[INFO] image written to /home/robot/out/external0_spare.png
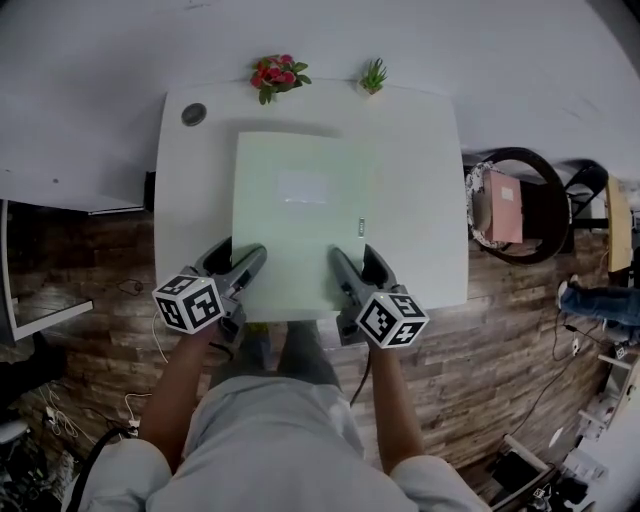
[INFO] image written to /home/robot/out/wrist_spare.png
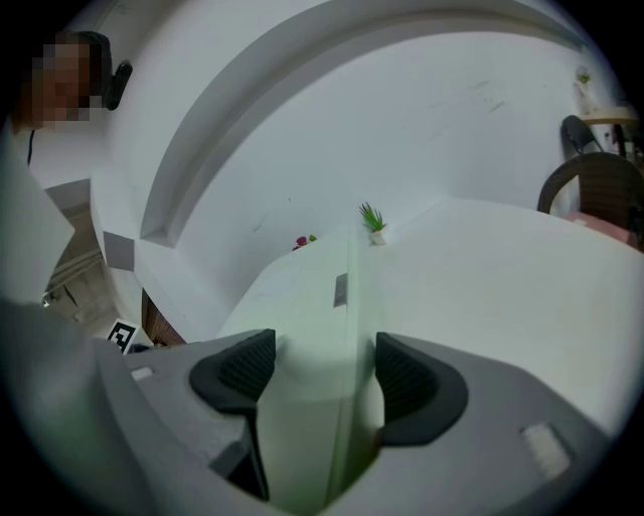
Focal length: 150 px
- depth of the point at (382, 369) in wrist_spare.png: 7.3 centimetres
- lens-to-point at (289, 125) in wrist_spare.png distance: 40.2 centimetres
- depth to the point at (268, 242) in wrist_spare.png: 57.3 centimetres
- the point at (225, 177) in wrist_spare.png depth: 50.3 centimetres
